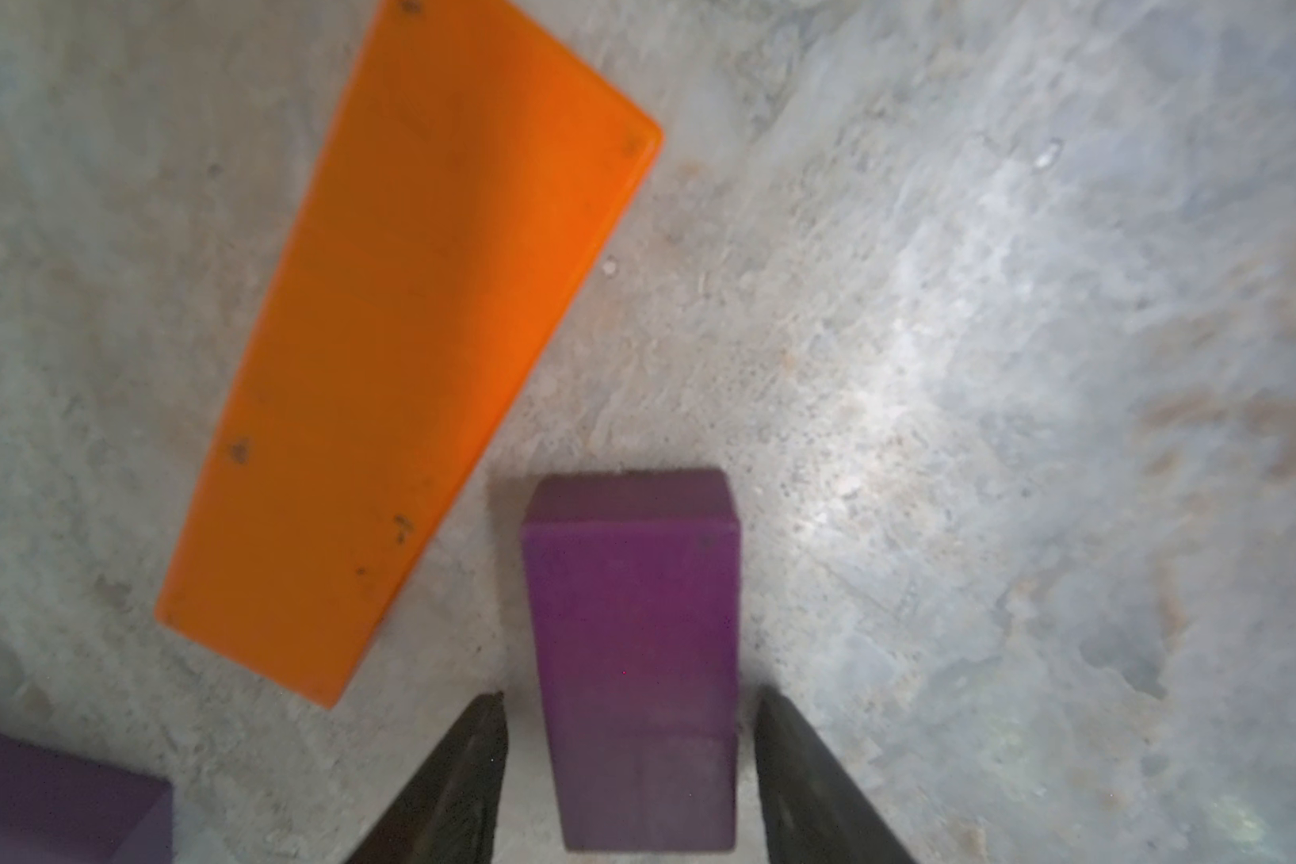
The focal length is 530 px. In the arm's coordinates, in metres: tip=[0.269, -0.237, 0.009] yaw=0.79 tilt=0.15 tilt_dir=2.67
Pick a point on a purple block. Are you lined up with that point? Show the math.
Purple block: pixel (663, 756)
Spot straight below the gripper: (634, 714)
Gap right in the picture ≈ 0.005 m
Gap up in the picture ≈ 0.006 m, ignoring height (the point only appears below the landing spot because of the viewpoint)
Picture right, in the arm's axes = (cos(yaw), sin(yaw)) = (cos(0.79), sin(0.79)) = (0.704, 0.710)
Picture up, in the arm's axes = (-sin(yaw), cos(yaw)) = (-0.710, 0.704)
Move = gap right × picture right + gap up × picture up = 0.005 × (0.704, 0.710) + 0.006 × (-0.710, 0.704) = (-0.001, 0.008) m
Goal = tip + move = (0.269, -0.237) + (-0.001, 0.008) = (0.268, -0.229) m
Length of the move = √((-0.001)² + 0.008²) = 0.008 m
Lined up (within 0.02 m)? 0.008 < 0.02, so yes
